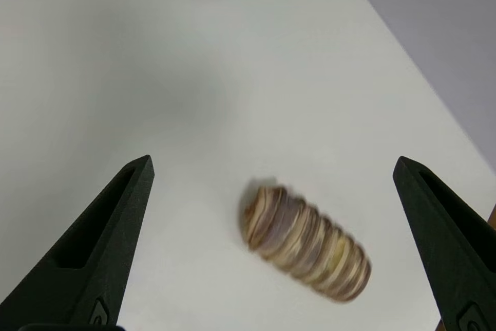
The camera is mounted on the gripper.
width of the striped shell at pixel 305,243 (mm): 69
the striped shell at pixel 305,243 z-depth (mm): 312
